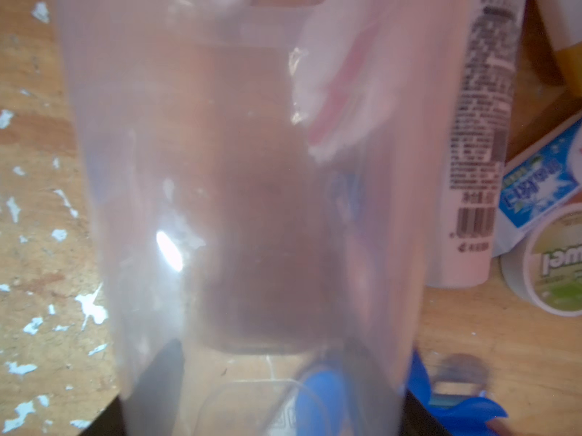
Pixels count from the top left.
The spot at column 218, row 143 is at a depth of 9.8 cm.
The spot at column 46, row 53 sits 8.8 cm from the camera.
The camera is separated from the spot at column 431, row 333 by 12.6 cm.
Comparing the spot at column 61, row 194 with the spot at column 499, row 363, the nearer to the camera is the spot at column 61, row 194.
